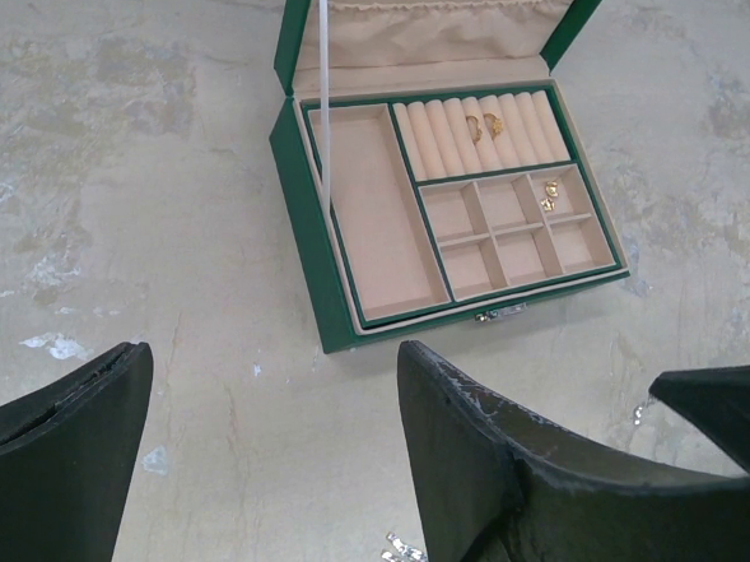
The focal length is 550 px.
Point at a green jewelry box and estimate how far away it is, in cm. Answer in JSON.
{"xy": [462, 231], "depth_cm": 39.5}
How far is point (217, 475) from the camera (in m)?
0.35
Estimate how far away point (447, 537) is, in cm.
10.1
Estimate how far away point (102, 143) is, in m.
0.39
